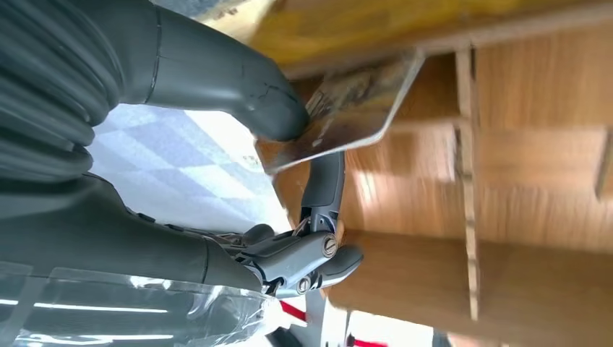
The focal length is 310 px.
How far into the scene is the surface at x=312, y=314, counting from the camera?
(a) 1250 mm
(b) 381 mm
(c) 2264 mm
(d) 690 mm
(a) 1250 mm
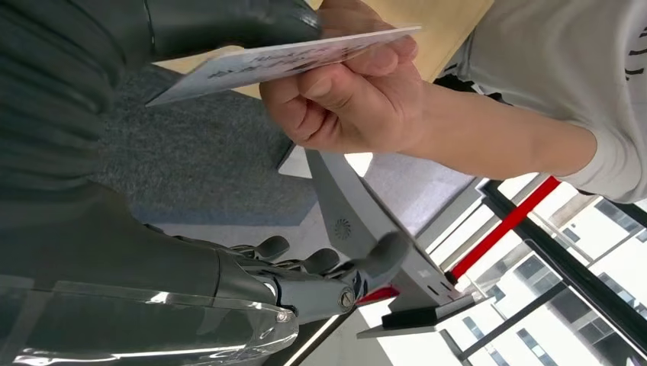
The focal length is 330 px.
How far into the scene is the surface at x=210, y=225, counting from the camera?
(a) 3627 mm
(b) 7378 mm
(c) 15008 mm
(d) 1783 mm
(d) 1783 mm
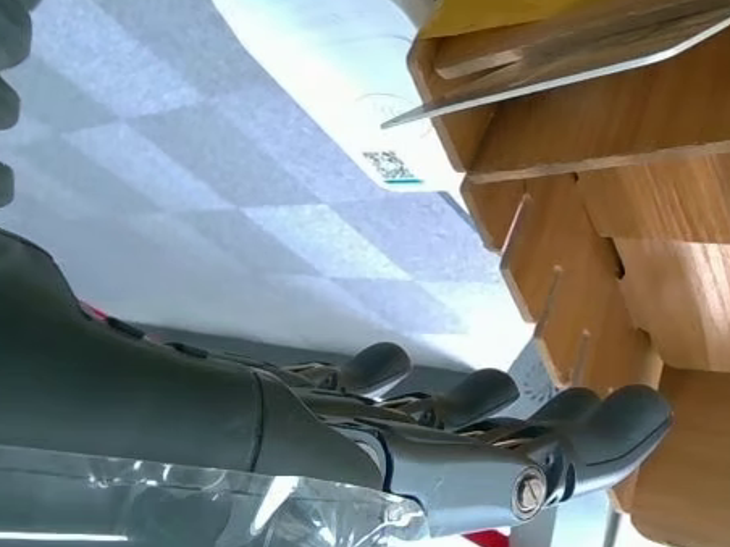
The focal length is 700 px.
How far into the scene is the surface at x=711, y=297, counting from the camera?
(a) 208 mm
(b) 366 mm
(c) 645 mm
(a) 208 mm
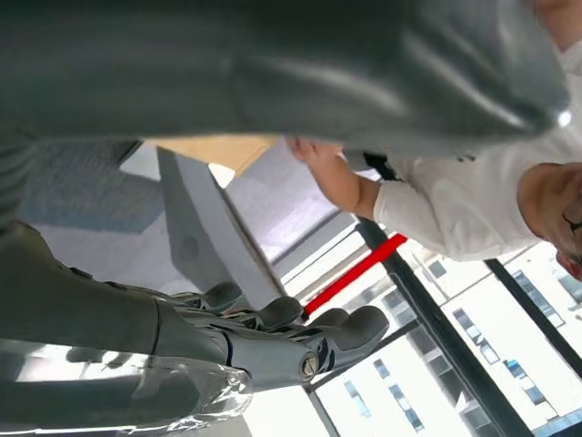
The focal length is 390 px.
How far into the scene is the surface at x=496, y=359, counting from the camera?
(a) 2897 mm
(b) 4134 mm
(a) 2897 mm
